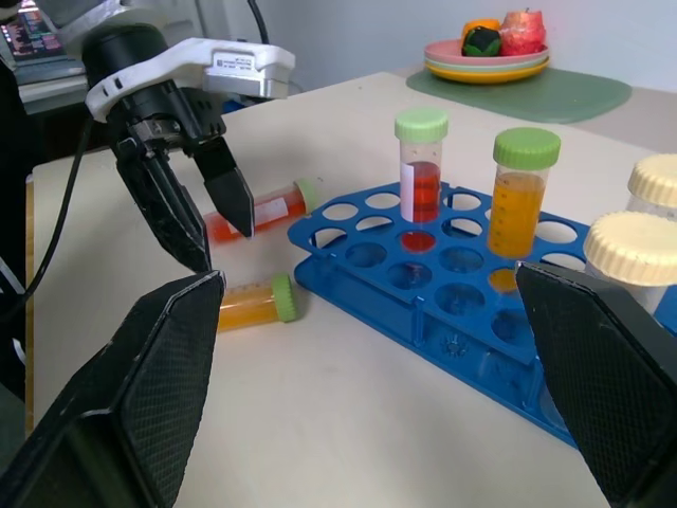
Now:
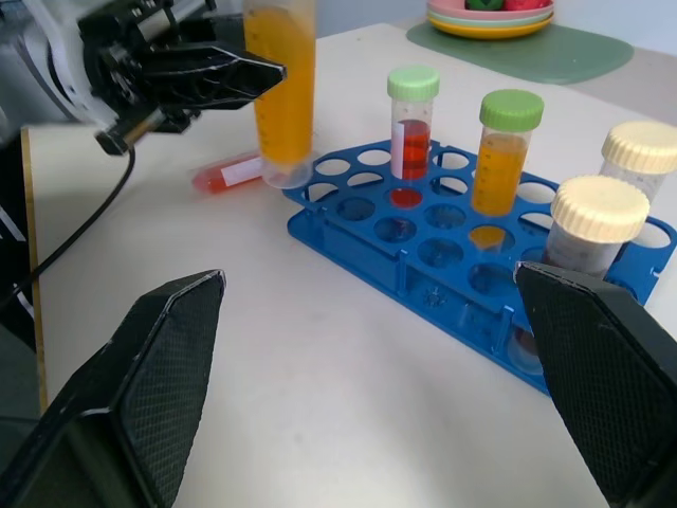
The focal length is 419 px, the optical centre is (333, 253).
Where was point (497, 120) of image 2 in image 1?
[513, 158]
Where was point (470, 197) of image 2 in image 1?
[486, 239]
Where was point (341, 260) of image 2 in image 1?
[352, 309]
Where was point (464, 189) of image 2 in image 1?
[479, 231]
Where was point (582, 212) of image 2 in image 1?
[622, 252]
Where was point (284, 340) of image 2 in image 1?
[293, 398]
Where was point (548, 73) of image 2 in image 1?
[550, 113]
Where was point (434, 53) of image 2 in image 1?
[434, 98]
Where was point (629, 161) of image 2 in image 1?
[662, 196]
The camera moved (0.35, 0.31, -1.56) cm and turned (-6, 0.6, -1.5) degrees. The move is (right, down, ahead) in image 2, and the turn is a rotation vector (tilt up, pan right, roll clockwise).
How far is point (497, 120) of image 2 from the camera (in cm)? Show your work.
Match in image 1: (513, 158)
Lens distortion: small
With the camera's turn undone = (513, 158) rotated by (6, -0.6, 1.5) degrees = (516, 116)
Shift in x = 516 - 497 = 19 px
Pixels from centre = 516 - 333 = 183 px
Depth = (focal length * move right - pixels from centre * move ahead) / shift = (419 * 0.35 - 183 * (-1.56)) / 19 = (146.65 - (-285.48)) / 19 = 432.13 / 19 = 22.7 cm
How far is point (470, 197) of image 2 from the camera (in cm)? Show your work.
Match in image 1: (486, 239)
Lens distortion: small
With the camera's turn undone = (486, 239) rotated by (6, -0.6, 1.5) degrees = (483, 199)
Shift in x = 483 - 470 = 13 px
Pixels from centre = 483 - 333 = 150 px
Depth = (focal length * move right - pixels from centre * move ahead) / shift = (419 * 0.35 - 150 * (-1.56)) / 13 = (146.65 - (-234)) / 13 = 380.65 / 13 = 29.3 cm
